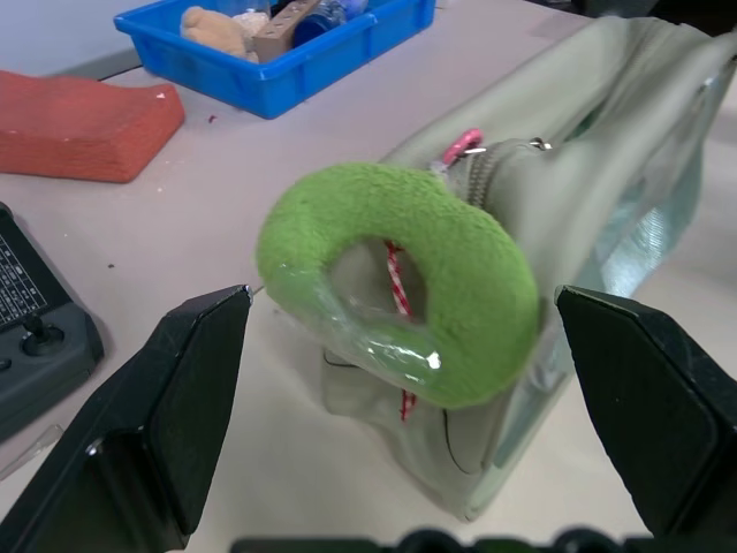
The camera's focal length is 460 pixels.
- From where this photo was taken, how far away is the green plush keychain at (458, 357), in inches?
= 4.5
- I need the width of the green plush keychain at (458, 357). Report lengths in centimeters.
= 4.9
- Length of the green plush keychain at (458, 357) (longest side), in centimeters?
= 7.6
